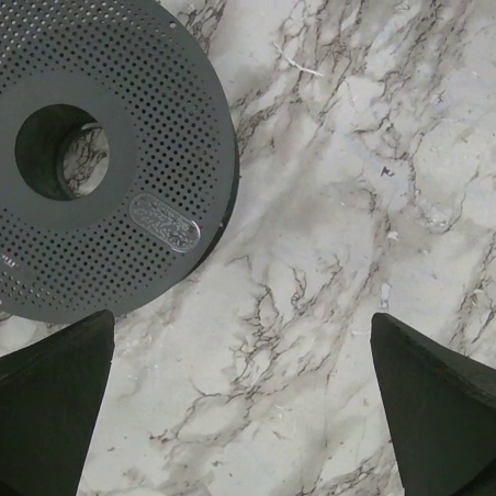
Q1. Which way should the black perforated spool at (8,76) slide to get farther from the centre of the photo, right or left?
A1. left

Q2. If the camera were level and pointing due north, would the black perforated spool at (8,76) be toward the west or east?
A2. west

